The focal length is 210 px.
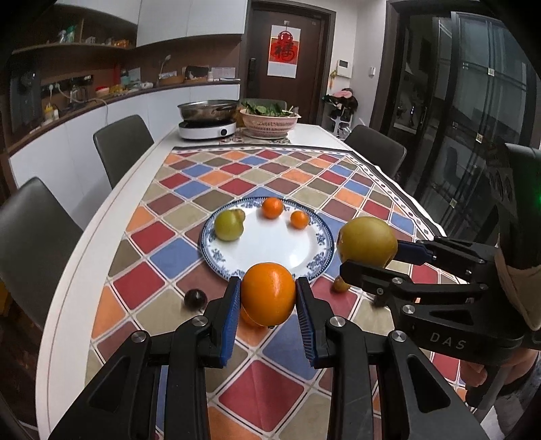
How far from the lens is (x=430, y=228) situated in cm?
42.3

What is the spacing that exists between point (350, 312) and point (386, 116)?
2.051 meters

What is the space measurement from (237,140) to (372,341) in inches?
32.18

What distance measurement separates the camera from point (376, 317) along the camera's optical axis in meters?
0.243

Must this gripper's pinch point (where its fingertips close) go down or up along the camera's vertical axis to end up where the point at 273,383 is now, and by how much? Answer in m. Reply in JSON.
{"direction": "down", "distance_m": 0.128}

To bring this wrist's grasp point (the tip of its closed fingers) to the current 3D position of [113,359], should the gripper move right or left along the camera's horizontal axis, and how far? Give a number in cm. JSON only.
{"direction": "left", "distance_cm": 5.5}

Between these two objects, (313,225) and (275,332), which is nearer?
(275,332)

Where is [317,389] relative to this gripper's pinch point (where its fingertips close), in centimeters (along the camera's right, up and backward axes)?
(5.4, -13.8, -4.2)

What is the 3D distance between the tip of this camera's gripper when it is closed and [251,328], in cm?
13.0

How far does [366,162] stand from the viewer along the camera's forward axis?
71.7 cm

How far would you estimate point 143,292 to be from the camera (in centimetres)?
24.5

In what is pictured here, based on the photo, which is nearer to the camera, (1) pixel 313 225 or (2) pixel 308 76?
(1) pixel 313 225

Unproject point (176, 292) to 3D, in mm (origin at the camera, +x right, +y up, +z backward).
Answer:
(-124, -85, -255)

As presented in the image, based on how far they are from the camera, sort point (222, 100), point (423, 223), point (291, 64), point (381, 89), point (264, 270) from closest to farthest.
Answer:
point (264, 270)
point (423, 223)
point (222, 100)
point (381, 89)
point (291, 64)

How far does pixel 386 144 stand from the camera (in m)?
0.724

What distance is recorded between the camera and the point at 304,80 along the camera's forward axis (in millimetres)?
1927

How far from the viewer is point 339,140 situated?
3.068 feet

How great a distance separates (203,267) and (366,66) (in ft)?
7.713

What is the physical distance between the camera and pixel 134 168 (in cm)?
54.7

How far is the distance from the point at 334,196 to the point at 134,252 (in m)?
0.442

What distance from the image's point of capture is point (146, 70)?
1.373 meters

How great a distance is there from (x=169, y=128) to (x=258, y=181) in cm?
170.1

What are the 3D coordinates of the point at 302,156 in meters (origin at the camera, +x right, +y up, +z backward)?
(0.117, 0.254, -0.675)

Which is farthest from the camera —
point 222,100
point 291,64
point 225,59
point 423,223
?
point 291,64

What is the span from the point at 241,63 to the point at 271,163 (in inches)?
70.82

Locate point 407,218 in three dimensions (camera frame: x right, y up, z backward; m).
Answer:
(0.354, 0.030, -0.444)
